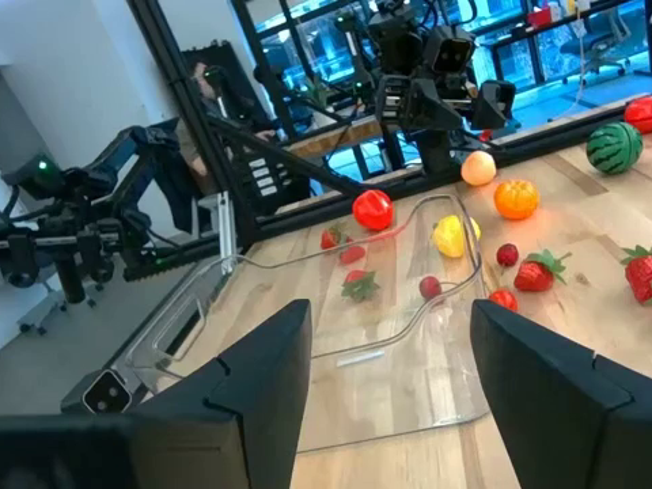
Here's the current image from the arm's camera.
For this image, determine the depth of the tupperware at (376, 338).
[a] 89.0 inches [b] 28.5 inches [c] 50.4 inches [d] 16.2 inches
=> d
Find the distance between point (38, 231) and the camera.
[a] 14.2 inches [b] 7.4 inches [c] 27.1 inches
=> c
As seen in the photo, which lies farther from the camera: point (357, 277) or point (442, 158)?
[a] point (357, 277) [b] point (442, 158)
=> b
